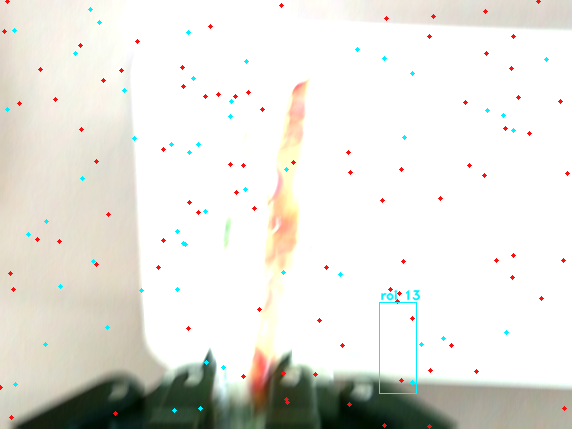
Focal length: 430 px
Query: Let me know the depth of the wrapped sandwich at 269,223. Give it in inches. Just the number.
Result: 5.7
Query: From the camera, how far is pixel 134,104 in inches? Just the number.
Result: 12.5
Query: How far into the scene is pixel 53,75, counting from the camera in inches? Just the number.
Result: 12.4
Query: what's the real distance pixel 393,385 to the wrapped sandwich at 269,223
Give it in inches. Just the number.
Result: 10.9
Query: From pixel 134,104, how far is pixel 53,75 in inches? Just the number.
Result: 2.5
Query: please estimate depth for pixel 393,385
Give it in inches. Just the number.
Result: 14.3
